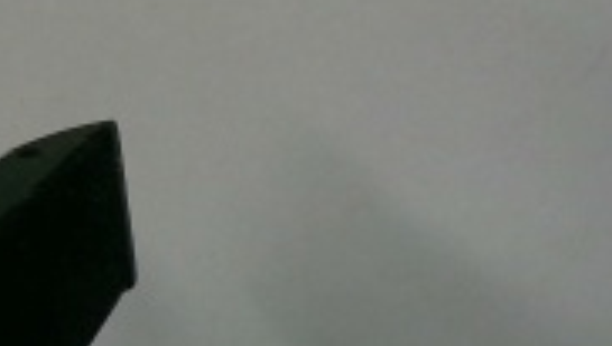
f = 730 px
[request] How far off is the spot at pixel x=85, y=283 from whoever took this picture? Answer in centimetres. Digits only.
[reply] 8.5
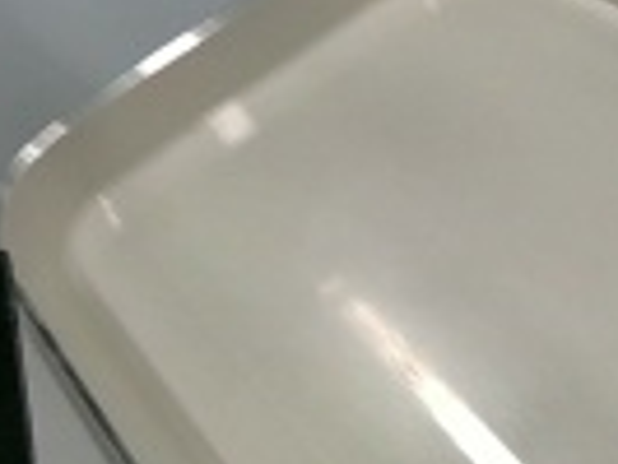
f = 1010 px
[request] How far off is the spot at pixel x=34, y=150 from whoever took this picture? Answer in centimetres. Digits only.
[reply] 22.9
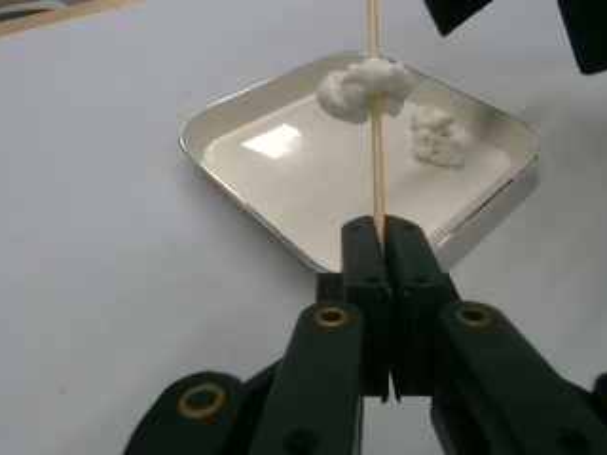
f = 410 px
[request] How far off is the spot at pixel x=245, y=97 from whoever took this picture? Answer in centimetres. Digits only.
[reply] 24.7
